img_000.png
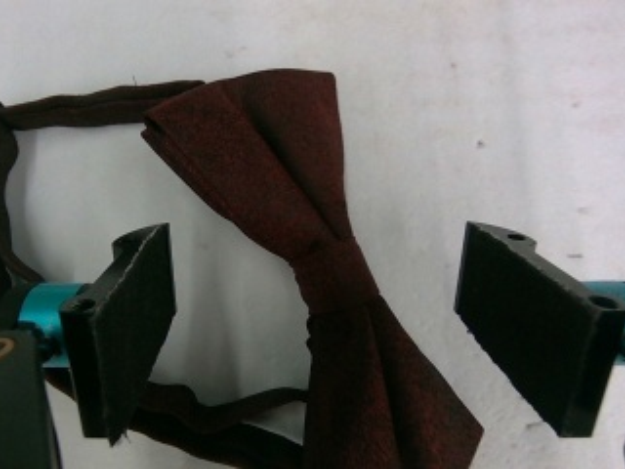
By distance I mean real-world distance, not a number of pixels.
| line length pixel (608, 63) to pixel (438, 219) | 7.8 centimeters |
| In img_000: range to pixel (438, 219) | 13.1 centimeters |
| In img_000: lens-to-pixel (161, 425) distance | 9.4 centimeters |
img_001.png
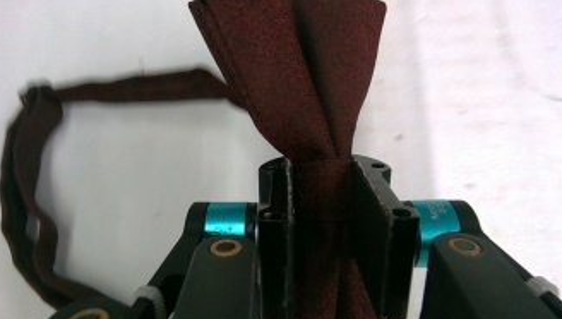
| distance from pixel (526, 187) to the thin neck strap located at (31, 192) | 20.8 centimeters |
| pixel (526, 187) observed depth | 16.8 centimeters |
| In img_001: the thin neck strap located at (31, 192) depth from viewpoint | 13.8 centimeters |
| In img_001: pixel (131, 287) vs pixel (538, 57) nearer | pixel (131, 287) |
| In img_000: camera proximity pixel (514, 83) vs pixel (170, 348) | pixel (170, 348) |
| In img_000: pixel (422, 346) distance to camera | 12.6 centimeters |
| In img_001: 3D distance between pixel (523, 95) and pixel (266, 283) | 16.8 centimeters |
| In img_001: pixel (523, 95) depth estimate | 18.2 centimeters |
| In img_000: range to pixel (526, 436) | 12.7 centimeters |
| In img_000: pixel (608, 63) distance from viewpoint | 14.6 centimeters |
